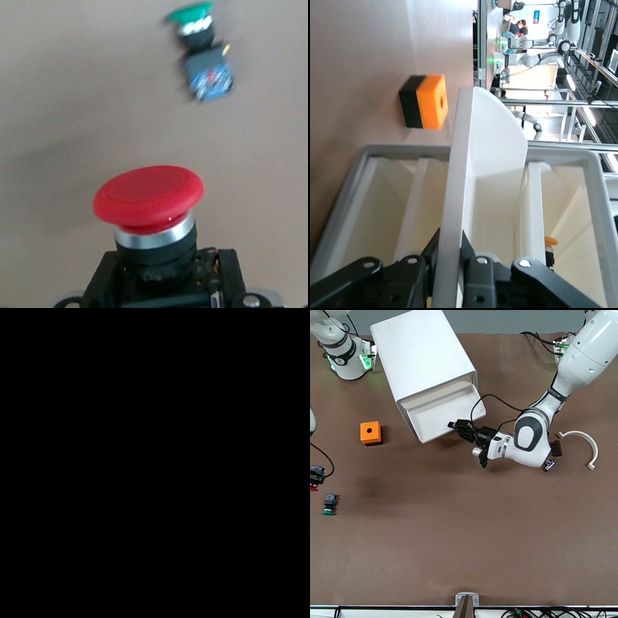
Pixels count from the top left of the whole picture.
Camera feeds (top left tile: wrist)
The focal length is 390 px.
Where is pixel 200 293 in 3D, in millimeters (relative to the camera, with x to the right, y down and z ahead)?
(18, 52, 147)

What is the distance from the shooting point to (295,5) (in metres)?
0.328

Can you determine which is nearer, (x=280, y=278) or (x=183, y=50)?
(x=183, y=50)

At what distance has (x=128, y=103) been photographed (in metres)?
0.357

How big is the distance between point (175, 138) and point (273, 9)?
14.7 centimetres

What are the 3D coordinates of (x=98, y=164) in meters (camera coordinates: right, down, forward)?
(-0.051, 0.009, 0.377)

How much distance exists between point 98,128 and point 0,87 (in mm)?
91

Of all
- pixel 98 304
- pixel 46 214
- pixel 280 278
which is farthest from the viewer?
pixel 280 278

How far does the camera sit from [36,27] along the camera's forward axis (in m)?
0.332

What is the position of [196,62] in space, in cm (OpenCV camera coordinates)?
(3.6, -7.6, 32.1)

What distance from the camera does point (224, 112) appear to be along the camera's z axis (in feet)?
1.187

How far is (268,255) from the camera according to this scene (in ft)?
1.374

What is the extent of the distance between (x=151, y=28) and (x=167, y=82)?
0.049m

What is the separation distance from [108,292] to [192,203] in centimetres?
4.3

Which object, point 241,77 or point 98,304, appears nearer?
point 98,304

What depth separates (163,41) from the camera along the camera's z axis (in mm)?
337

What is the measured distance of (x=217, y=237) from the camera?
1.342ft

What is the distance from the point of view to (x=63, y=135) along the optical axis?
36.6cm

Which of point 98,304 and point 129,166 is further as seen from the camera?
point 129,166

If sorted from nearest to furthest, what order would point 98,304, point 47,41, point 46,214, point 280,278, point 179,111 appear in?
point 98,304 → point 47,41 → point 179,111 → point 46,214 → point 280,278

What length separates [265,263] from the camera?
16.63 inches

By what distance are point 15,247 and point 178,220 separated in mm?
303

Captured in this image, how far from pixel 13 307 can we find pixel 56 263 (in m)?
0.070
